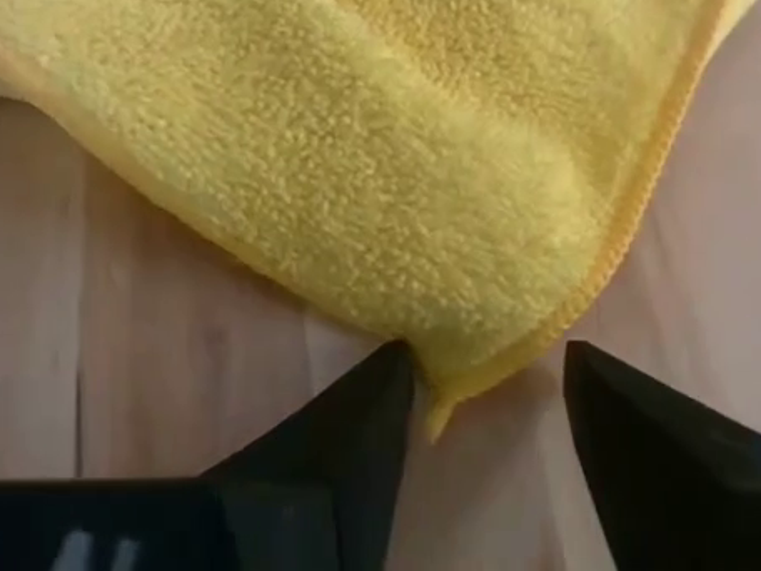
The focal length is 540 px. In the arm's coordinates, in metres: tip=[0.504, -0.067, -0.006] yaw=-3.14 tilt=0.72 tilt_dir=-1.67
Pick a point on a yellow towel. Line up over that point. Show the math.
Yellow towel: at (399, 127)
Spot straight below the gripper: (491, 365)
Offset right in the image ~ -0.020 m
Offset up in the image ~ 0.046 m
Image right, in the arm's axes = (cos(yaw), sin(yaw)) = (cos(-3.14), sin(-3.14)) = (-1.000, -0.002)
Image up, in the arm's axes = (-sin(yaw), cos(yaw)) = (0.002, -1.000)
Move = offset right * image right + offset up * image up = -0.020 * (-1.000, -0.002) + 0.046 * (0.002, -1.000) = (0.020, -0.046) m
New position = tip + move = (0.504, -0.067) + (0.020, -0.046) = (0.524, -0.113) m
Distance to move = sqrt(0.020**2 + (-0.046)**2) = 0.050 m
Already lined up (within 0.02 m)? 0.050 >= 0.02, so no
